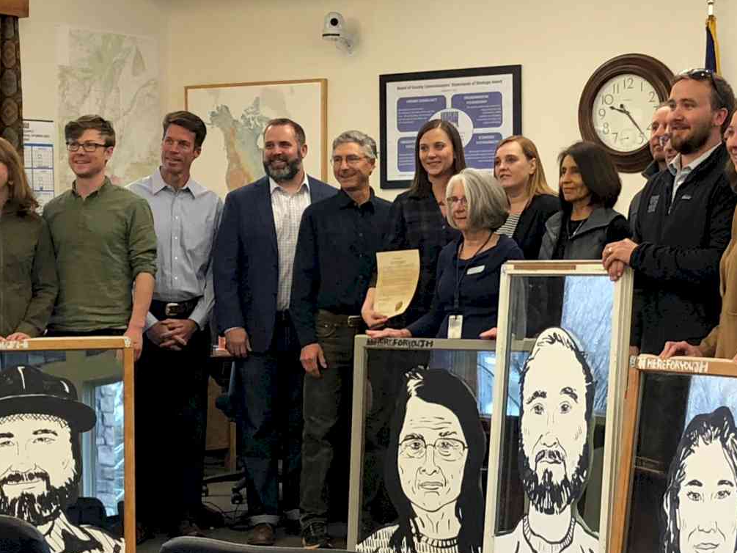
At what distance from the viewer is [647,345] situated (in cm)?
400

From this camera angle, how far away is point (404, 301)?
494 centimetres

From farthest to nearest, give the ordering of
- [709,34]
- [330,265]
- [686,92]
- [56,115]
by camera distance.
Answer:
[56,115], [709,34], [330,265], [686,92]

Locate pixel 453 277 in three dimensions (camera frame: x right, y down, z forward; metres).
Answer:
(0.30, 0.00, 4.76)

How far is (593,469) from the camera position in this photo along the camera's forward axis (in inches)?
152

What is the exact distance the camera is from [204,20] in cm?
937

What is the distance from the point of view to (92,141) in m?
5.50

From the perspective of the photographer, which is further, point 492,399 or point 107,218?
point 107,218

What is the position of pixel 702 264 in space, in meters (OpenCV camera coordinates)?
(0.93, -0.03, 3.75)

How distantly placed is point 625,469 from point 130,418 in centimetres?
214

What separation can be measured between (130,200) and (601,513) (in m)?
2.58

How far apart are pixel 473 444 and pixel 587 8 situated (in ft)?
13.4

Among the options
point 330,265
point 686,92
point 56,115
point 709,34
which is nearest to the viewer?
point 686,92

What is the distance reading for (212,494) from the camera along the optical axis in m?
6.95

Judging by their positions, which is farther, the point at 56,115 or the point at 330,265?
the point at 56,115

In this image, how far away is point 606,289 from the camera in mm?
3864

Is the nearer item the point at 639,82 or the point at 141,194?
the point at 141,194

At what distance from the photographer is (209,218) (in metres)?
5.83

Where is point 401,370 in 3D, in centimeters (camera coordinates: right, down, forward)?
(11, 33, 471)

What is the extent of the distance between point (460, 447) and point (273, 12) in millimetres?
5156

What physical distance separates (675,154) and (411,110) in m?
4.39

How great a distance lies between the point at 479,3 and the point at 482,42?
25 cm

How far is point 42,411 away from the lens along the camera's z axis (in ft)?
16.5
